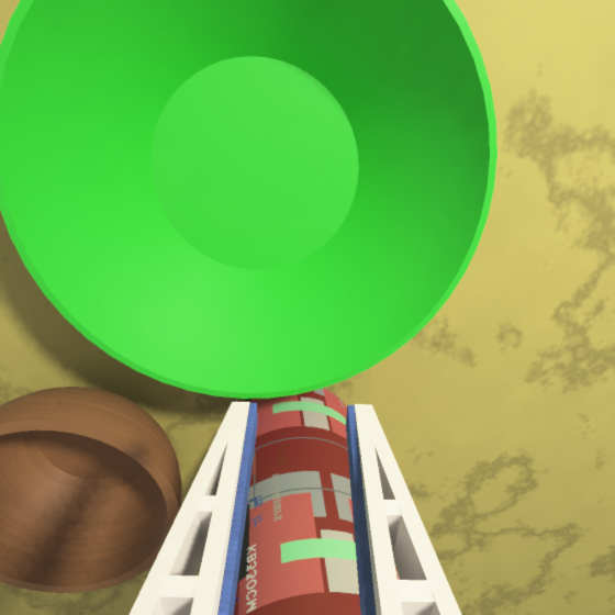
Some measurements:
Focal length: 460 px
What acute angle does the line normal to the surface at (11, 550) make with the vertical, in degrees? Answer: 85 deg
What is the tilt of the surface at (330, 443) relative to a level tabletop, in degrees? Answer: 90 deg
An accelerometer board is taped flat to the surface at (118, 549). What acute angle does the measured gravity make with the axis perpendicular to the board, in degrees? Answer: 81 deg
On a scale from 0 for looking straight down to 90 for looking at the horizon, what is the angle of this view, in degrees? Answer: 26 deg
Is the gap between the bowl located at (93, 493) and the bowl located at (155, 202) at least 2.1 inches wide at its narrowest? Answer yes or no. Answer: no
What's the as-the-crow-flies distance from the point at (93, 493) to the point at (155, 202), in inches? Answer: 5.9 inches
